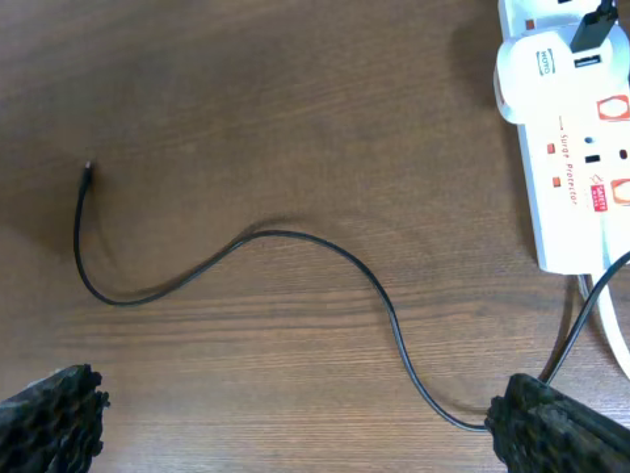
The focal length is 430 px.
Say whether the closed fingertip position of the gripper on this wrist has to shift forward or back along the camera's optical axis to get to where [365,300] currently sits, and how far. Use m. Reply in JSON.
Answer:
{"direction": "forward", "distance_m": 0.235}

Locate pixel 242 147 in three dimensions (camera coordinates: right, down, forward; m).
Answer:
(-0.063, -0.076, 0.365)

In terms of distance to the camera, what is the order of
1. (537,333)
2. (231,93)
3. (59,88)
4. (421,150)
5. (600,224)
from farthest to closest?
1. (59,88)
2. (231,93)
3. (421,150)
4. (537,333)
5. (600,224)

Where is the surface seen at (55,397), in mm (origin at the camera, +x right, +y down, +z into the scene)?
(-49, 30, 78)

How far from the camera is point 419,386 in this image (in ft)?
1.03

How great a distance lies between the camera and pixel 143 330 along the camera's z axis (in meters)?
0.38

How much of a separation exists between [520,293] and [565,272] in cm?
3.5

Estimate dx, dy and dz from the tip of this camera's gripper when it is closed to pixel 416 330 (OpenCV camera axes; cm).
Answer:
(7.8, 3.5, 22.3)

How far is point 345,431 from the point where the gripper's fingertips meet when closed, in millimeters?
260

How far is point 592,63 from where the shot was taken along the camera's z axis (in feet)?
0.81

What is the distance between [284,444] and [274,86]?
0.29 metres

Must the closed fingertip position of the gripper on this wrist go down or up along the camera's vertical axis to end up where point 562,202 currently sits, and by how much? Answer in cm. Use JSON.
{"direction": "up", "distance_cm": 5.6}

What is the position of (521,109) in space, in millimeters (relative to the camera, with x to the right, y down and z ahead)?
(129, -79, 267)

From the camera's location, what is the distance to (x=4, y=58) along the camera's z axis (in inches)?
17.54

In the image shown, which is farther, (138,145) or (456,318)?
(138,145)

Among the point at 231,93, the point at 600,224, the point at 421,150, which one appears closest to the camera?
the point at 600,224

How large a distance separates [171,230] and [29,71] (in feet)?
0.81

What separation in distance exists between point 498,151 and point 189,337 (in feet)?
0.94

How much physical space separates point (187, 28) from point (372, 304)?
30.0cm

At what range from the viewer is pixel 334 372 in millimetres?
332

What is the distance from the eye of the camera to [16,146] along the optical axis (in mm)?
432

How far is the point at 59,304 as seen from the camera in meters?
0.40

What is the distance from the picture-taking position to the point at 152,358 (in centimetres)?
37.3

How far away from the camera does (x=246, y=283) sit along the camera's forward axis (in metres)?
0.35

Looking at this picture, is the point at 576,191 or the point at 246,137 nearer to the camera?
the point at 576,191

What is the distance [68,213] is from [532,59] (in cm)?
40.9

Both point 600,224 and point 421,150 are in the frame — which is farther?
point 421,150
